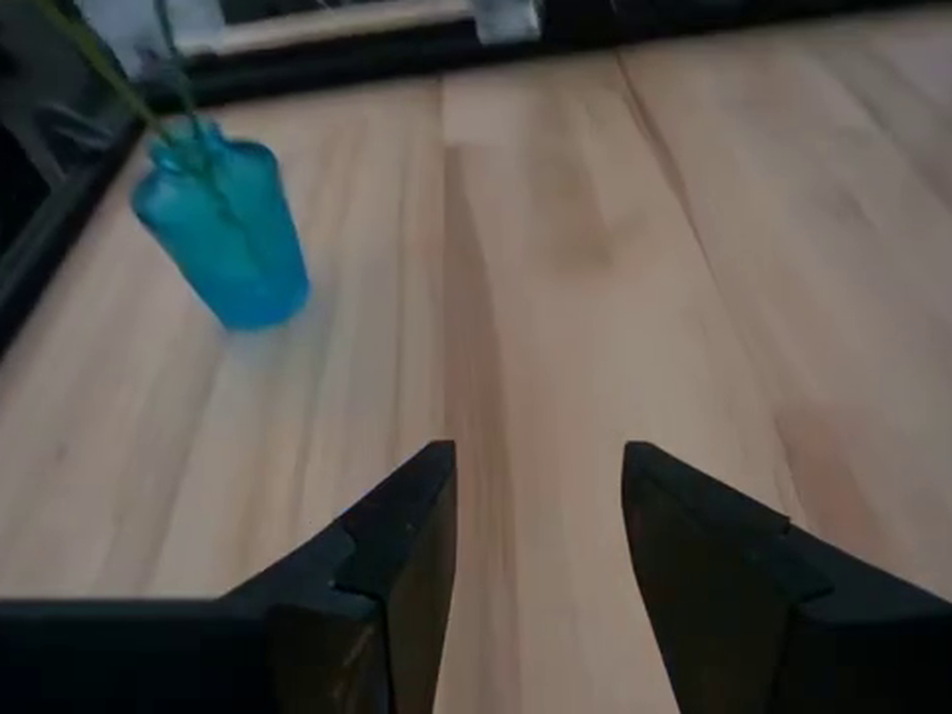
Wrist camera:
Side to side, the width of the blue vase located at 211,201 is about 6 cm.
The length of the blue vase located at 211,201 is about 10 cm.
